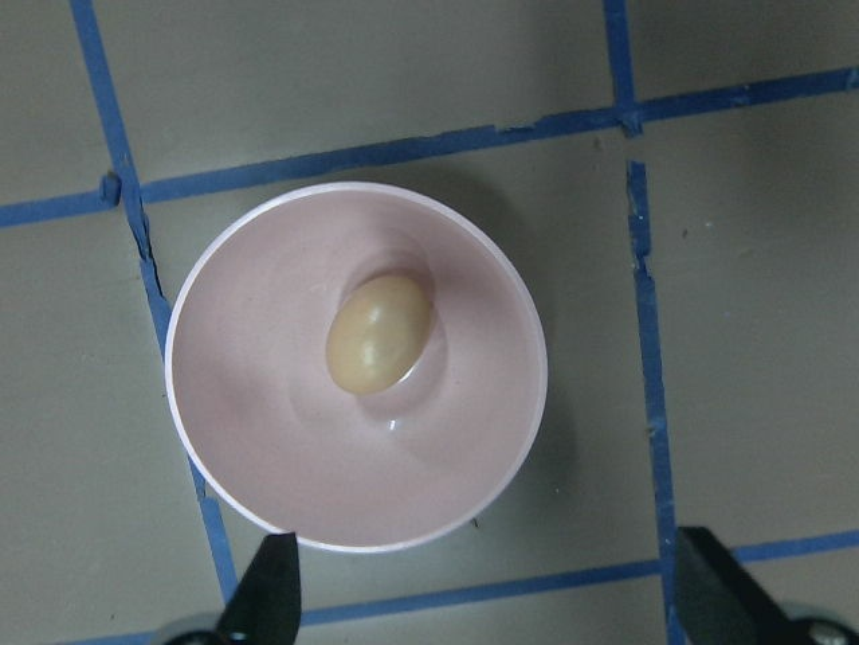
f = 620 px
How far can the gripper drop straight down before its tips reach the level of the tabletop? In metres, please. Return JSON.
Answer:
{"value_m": 0.160}
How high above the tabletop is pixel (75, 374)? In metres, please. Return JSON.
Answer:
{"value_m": 0.000}
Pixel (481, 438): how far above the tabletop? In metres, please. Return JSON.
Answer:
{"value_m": 0.033}
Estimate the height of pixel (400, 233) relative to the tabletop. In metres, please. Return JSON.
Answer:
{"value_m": 0.025}
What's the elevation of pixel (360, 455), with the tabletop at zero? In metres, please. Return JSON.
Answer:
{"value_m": 0.024}
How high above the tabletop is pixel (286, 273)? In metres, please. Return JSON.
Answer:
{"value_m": 0.016}
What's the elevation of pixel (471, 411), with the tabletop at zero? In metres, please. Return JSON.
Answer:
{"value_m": 0.017}
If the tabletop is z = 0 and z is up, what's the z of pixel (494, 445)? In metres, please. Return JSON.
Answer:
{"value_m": 0.045}
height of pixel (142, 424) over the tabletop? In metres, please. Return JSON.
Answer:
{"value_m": 0.000}
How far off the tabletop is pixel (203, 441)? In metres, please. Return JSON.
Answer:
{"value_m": 0.064}
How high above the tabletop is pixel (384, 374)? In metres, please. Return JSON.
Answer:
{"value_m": 0.036}
